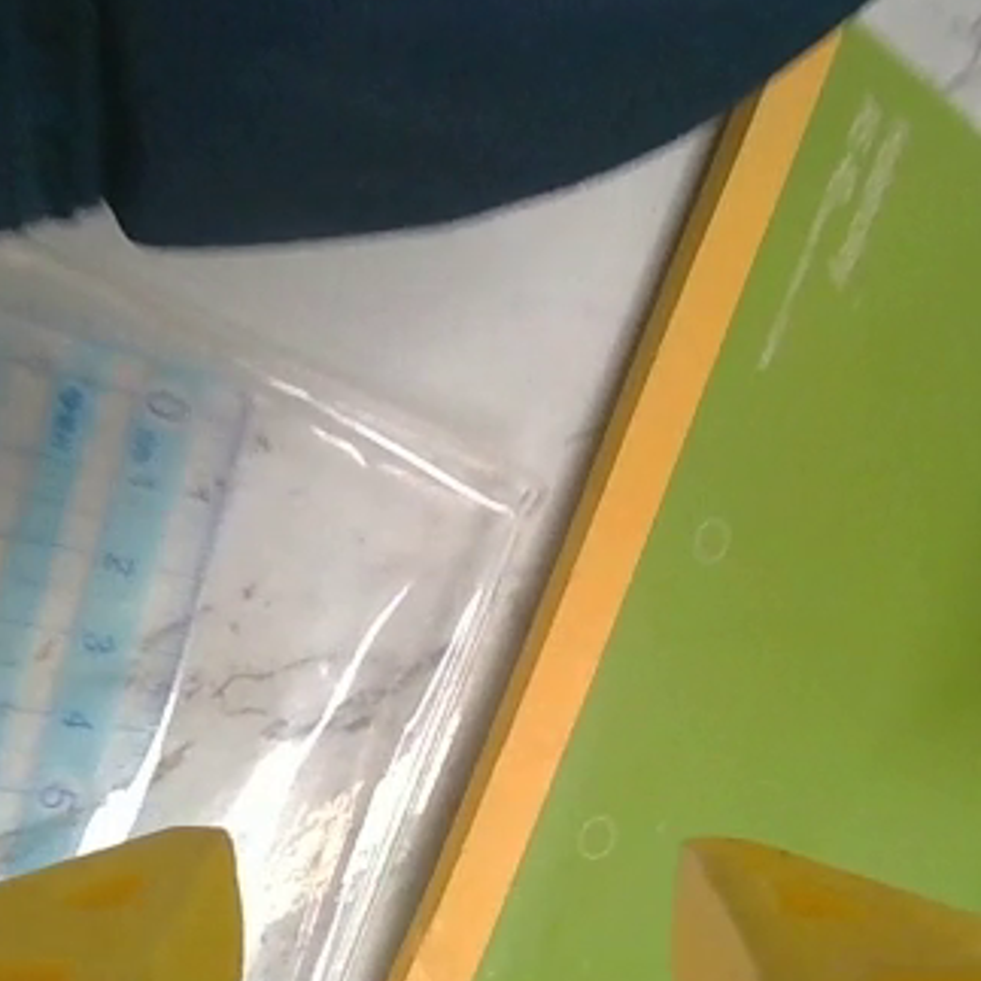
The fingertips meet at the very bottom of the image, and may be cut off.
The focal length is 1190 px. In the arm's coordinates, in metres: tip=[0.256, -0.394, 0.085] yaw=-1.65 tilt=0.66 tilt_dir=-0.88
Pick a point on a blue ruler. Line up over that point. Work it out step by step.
Blue ruler: pixel (59, 587)
Going straight down, the gripper lands at: (210, 797)
Offset right in the picture: about -0.019 m
Offset up in the picture: about 0.028 m
Picture right, in the arm's axes = (cos(yaw), sin(yaw)) = (cos(-1.65), sin(-1.65)) = (-0.079, -0.997)
Picture up, in the arm's axes = (-sin(yaw), cos(yaw)) = (0.997, -0.079)
Move = offset right * picture right + offset up * picture up = -0.019 * (-0.079, -0.997) + 0.028 * (0.997, -0.079) = (0.029, 0.017) m
Goal = tip + move = (0.256, -0.394) + (0.029, 0.017) = (0.285, -0.377) m
Length of the move = sqrt(0.029^2 + 0.017^2) = 0.034 m
Lined up already (within 0.02 m)? 0.034 >= 0.02, so no
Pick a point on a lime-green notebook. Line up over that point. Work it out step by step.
Lime-green notebook: pixel (961, 526)
Going straight down, the gripper lands at: (210, 797)
Offset right in the picture: about 0.131 m
Offset up in the picture: about 0.033 m
Picture right, in the arm's axes = (cos(yaw), sin(yaw)) = (cos(-1.65), sin(-1.65)) = (-0.079, -0.997)
Picture up, in the arm's axes = (-sin(yaw), cos(yaw)) = (0.997, -0.079)
Move = offset right * picture right + offset up * picture up = 0.131 * (-0.079, -0.997) + 0.033 * (0.997, -0.079) = (0.023, -0.133) m
Goal = tip + move = (0.256, -0.394) + (0.023, -0.133) = (0.279, -0.527) m
Length of the move = sqrt(0.023^2 + (-0.133)^2) = 0.135 m
Lined up already (within 0.02 m)? 0.135 >= 0.02, so no
